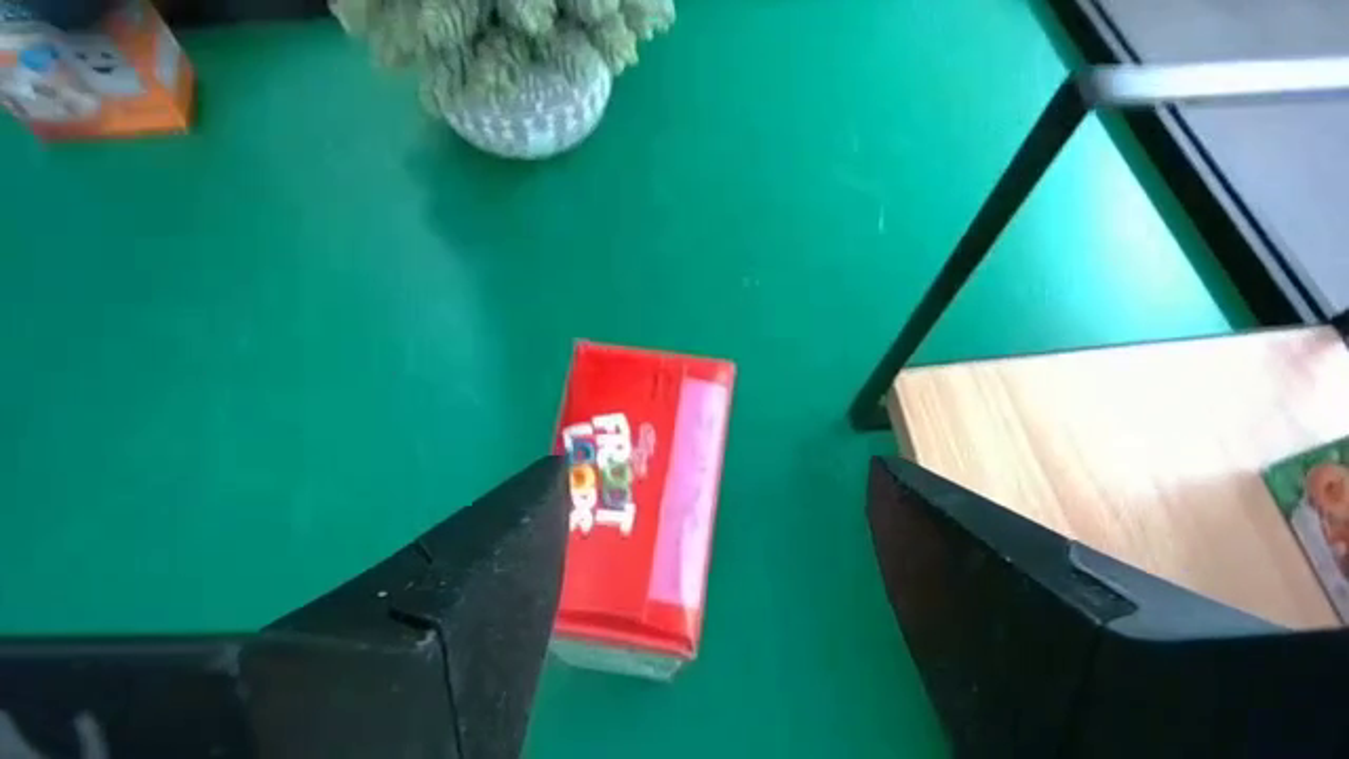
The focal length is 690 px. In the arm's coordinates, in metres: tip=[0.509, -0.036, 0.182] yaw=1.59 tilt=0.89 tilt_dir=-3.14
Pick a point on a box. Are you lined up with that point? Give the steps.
Box: at (616, 582)
Going straight down, the gripper lands at: (691, 661)
Offset right in the picture ≈ -0.021 m
Offset up in the picture ≈ -0.005 m (as if seen from straight overhead; perspective puts the point's pixel above the landing spot)
Picture right, in the arm's axes = (cos(yaw), sin(yaw)) = (cos(1.59), sin(1.59)) = (-0.019, 1.000)
Picture up, in the arm's axes = (-sin(yaw), cos(yaw)) = (-1.000, -0.019)
Move = offset right × picture right + offset up × picture up = -0.021 × (-0.019, 1.000) + (-0.005) × (-1.000, -0.019) = (0.005, -0.021) m
Goal = tip + move = (0.509, -0.036) + (0.005, -0.021) = (0.514, -0.057) m
Distance to move = √(0.005² + (-0.021)²) = 0.022 m
Lined up (within 0.02 m)? 0.022 ≥ 0.02, so no
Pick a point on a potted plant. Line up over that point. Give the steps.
Potted plant: at (517, 62)
Going straight down, the gripper lands at: (691, 661)
Offset right in the picture ≈ -0.072 m
Offset up in the picture ≈ 0.212 m
Picture right, in the arm's axes = (cos(yaw), sin(yaw)) = (cos(1.59), sin(1.59)) = (-0.019, 1.000)
Picture up, in the arm's axes = (-sin(yaw), cos(yaw)) = (-1.000, -0.019)
Move = offset right × picture right + offset up × picture up = -0.072 × (-0.019, 1.000) + 0.212 × (-1.000, -0.019) = (-0.211, -0.076) m
Goal = tip + move = (0.509, -0.036) + (-0.211, -0.076) = (0.298, -0.112) m
Distance to move = √((-0.211)² + (-0.076)²) = 0.224 m
Lined up before the move (within 0.02 m)? 0.224 ≥ 0.02, so no
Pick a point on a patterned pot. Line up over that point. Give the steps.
Patterned pot: at (532, 125)
Going straight down, the gripper lands at: (691, 661)
Offset right in the picture ≈ -0.074 m
Offset up in the picture ≈ 0.227 m
Picture right, in the arm's axes = (cos(yaw), sin(yaw)) = (cos(1.59), sin(1.59)) = (-0.019, 1.000)
Picture up, in the arm's axes = (-sin(yaw), cos(yaw)) = (-1.000, -0.019)
Move = offset right × picture right + offset up × picture up = -0.074 × (-0.019, 1.000) + 0.227 × (-1.000, -0.019) = (-0.226, -0.078) m
Goal = tip + move = (0.509, -0.036) + (-0.226, -0.078) = (0.283, -0.114) m
Distance to move = √((-0.226)² + (-0.078)²) = 0.239 m
Lined up before the move (within 0.02 m)? 0.239 ≥ 0.02, so no
